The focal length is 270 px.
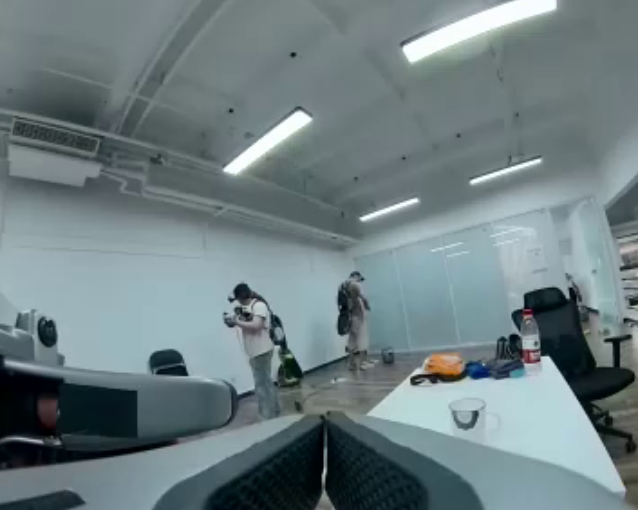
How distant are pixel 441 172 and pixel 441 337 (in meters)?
3.445

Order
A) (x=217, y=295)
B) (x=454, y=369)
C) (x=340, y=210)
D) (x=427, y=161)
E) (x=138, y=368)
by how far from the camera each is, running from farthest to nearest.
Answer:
(x=340, y=210)
(x=427, y=161)
(x=217, y=295)
(x=138, y=368)
(x=454, y=369)

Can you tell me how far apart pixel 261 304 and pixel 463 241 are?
4283mm

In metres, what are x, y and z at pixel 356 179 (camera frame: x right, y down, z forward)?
(0.784, -1.573, 5.608)

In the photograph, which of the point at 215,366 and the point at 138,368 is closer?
the point at 138,368

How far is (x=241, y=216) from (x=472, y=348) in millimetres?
4798

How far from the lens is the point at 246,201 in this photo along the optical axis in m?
4.439

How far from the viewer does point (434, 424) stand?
0.635 m

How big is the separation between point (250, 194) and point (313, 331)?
112.32 inches

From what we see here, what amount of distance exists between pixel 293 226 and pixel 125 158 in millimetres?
2885

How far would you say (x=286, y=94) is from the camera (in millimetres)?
3143

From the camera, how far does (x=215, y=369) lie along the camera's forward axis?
358.3 cm

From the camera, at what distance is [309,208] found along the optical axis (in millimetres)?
5692

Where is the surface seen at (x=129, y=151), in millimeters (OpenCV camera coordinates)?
(-2239, -1262, 2803)

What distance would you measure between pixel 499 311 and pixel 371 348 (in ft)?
9.520

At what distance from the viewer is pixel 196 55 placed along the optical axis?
7.599 ft

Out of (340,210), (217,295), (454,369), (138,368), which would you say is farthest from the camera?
(340,210)

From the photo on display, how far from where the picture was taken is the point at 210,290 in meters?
3.873

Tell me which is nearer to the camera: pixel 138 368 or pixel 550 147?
pixel 138 368

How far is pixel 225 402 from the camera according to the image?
111 millimetres

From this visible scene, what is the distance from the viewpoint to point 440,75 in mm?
2995

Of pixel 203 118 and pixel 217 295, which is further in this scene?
pixel 217 295

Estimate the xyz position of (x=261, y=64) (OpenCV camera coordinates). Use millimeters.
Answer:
(-622, -2058, 2626)
